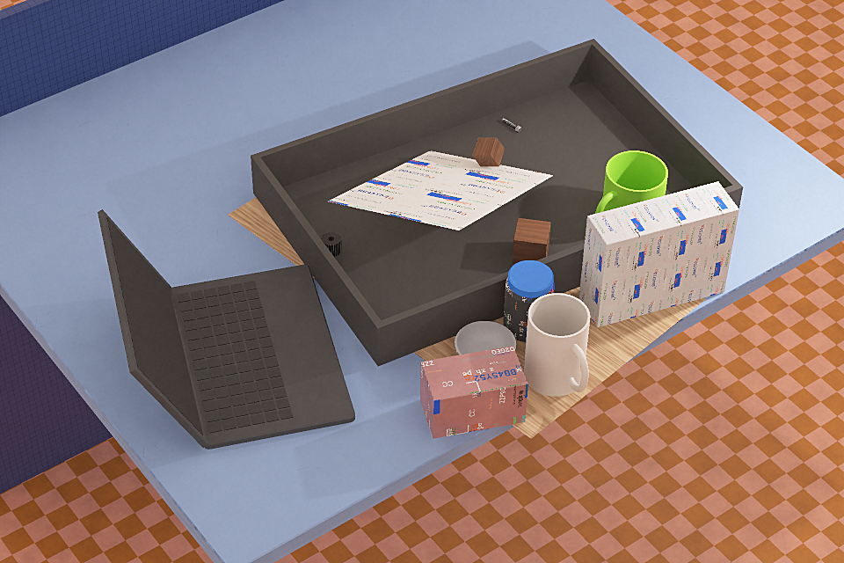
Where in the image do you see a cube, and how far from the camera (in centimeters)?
(531,240), 259.8 centimeters

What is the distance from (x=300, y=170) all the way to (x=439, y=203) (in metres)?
0.273

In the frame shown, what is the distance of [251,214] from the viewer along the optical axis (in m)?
2.704

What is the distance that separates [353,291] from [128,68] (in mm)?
697

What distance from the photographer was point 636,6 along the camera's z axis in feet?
14.722

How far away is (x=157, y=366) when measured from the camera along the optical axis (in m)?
2.333

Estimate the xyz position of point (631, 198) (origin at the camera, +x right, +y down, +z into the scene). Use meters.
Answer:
(0.301, -0.119, 2.622)

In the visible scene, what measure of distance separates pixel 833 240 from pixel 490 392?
653 mm

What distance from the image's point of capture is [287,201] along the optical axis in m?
2.615

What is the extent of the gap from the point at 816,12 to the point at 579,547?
176.7cm

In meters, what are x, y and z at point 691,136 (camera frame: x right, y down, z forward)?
(0.403, -0.216, 2.726)

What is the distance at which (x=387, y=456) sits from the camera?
2377mm

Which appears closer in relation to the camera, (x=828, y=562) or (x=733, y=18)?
(x=828, y=562)

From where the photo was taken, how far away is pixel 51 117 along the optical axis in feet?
9.375

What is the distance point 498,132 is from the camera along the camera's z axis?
2840mm

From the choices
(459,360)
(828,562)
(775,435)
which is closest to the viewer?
(459,360)

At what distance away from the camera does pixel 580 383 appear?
239.9 cm

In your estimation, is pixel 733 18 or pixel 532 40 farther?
pixel 733 18
